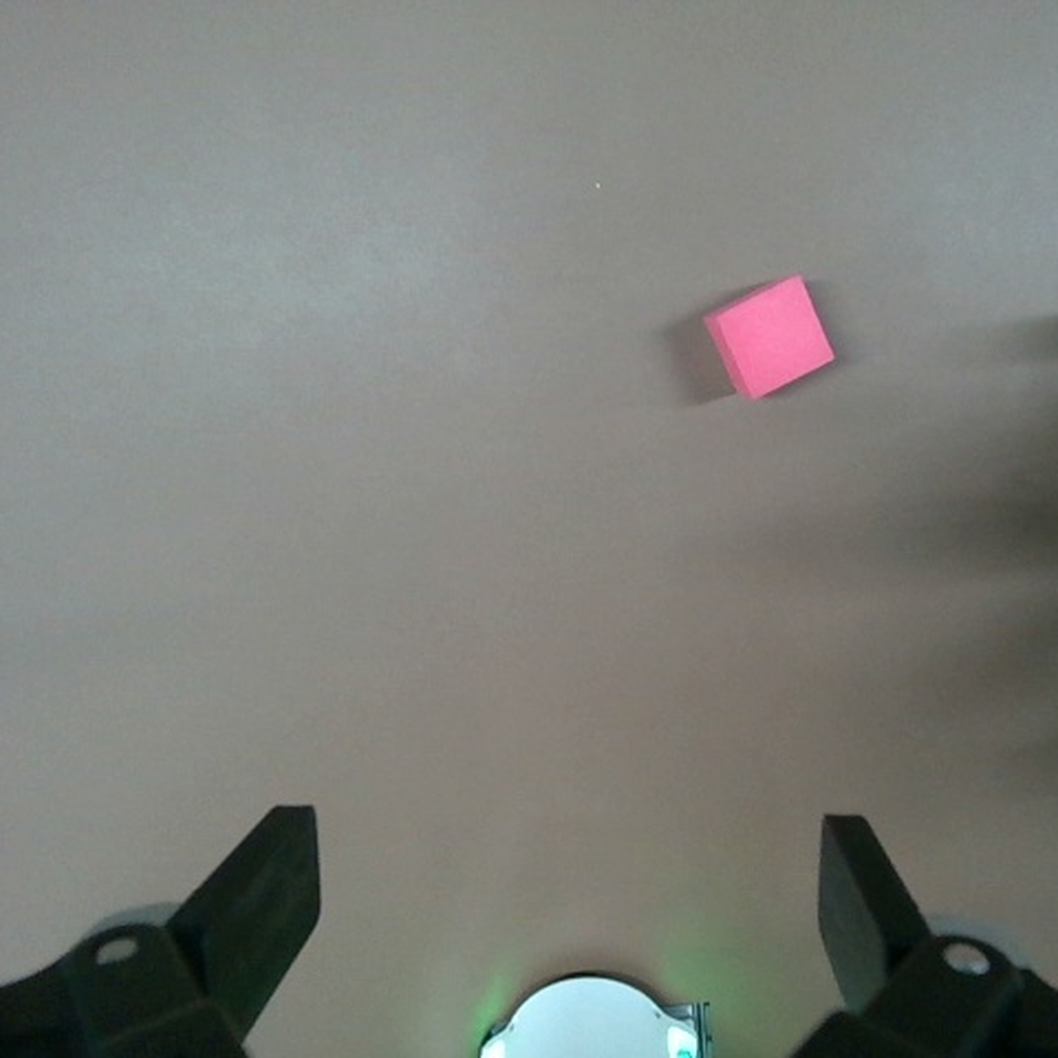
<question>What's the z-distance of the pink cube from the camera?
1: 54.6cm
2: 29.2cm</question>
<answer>1</answer>
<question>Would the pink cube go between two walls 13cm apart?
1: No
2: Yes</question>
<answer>2</answer>
